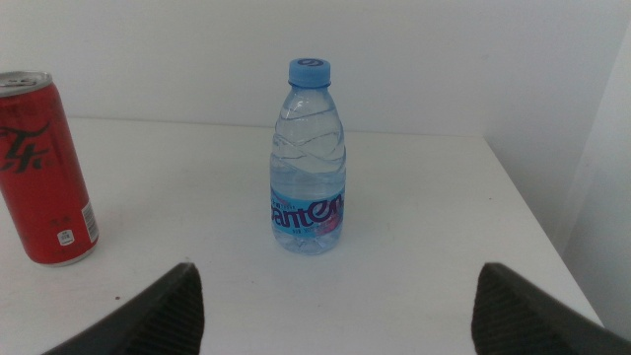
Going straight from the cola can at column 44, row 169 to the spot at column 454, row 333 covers 32 cm.
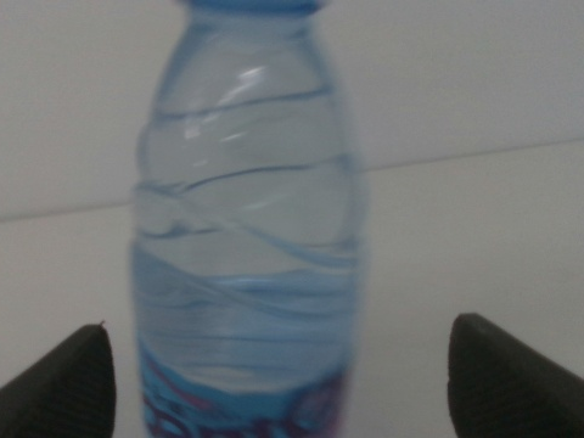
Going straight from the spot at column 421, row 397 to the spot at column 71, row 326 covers 16 cm.
